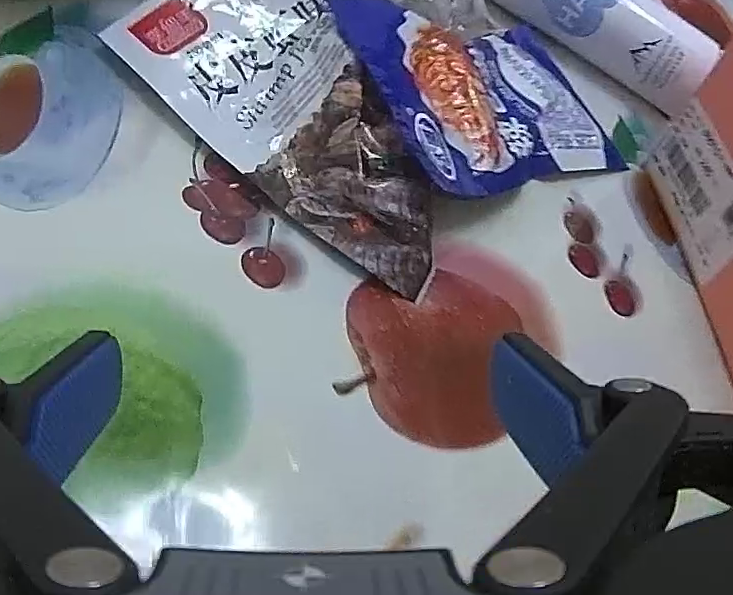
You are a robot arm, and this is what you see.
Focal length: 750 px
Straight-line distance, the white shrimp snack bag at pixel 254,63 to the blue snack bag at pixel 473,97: 10.5cm.
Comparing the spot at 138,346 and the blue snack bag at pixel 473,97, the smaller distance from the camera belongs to the spot at 138,346.
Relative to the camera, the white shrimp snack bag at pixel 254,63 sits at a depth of 33.7cm.
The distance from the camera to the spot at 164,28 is 32.3cm.
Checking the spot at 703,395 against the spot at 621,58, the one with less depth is the spot at 703,395.
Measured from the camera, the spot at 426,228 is 32.1cm away.
